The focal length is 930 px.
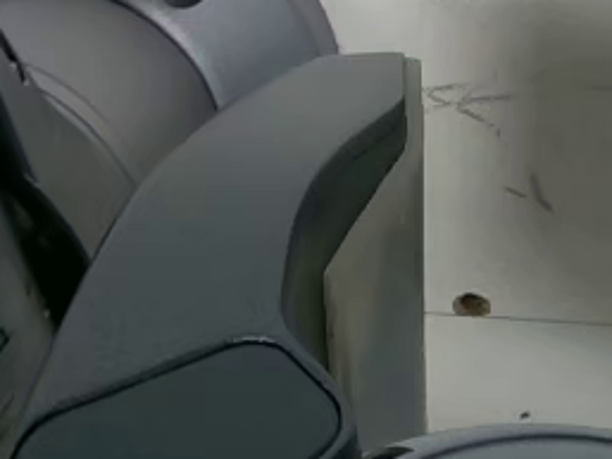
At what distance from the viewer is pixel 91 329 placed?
0.08m

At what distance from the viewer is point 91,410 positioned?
0.07 meters

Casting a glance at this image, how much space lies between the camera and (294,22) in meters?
0.20

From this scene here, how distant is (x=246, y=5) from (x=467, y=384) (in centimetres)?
13.1

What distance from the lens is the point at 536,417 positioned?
26.8cm

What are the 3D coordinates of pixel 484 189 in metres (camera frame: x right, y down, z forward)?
(0.044, -0.010, 0.224)

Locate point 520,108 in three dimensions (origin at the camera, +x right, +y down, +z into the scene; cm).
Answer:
(4.9, -2.8, 20.8)

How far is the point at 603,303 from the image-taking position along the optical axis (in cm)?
23.5

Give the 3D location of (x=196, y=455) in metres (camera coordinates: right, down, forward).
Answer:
(-0.008, 0.016, 0.070)

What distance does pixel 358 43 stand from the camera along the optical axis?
0.21 metres

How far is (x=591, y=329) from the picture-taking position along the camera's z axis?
24.2 cm

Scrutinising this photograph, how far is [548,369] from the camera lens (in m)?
0.26

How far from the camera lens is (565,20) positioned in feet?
0.63
